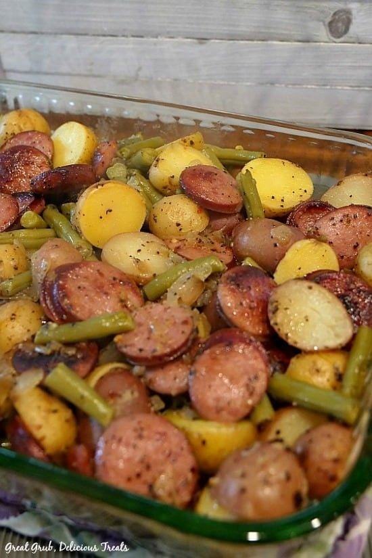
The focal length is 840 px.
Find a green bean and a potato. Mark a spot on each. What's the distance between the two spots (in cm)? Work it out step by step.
Green bean: pixel (85, 329), depth ≈ 32.8 cm
Potato: pixel (212, 437), depth ≈ 30.0 cm
Difference across the image ≈ 6.1 cm
Depth difference = 32.8 - 30.0 = 2.8 cm
Straight-line distance = √(difference across the image² + depth difference²) = √(6.1² + 2.8²) = 6.7 cm
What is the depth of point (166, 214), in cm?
39.2
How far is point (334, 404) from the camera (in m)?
0.300
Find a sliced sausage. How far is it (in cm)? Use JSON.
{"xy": [148, 459], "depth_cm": 28.9}
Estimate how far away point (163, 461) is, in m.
0.290
